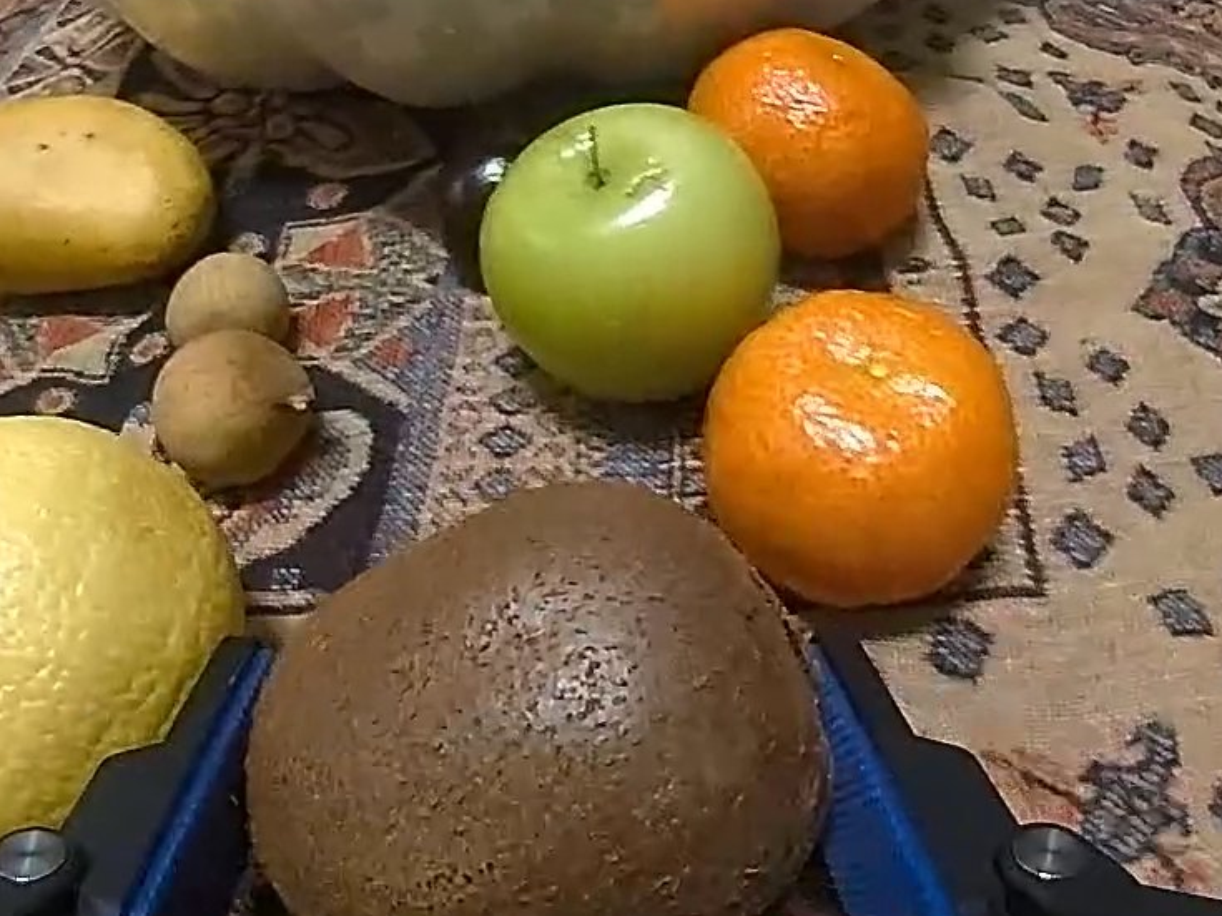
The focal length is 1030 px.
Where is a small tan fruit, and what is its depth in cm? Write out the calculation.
Position in the image: (228, 403)
Endpoints: (172, 354), (287, 457)
Size in the image = sqrt((287 - 172)^2 + (457 - 354)^2) = 154 px
Actual size: about 2.5 cm
Depth = focal length * actual size / size in the image = 1030 * 2.5 / 154 = 16.7 cm
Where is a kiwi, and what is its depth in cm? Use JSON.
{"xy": [541, 748], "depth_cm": 8.2}
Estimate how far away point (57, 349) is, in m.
0.20
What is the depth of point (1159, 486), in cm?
14.8
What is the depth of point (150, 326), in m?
0.20
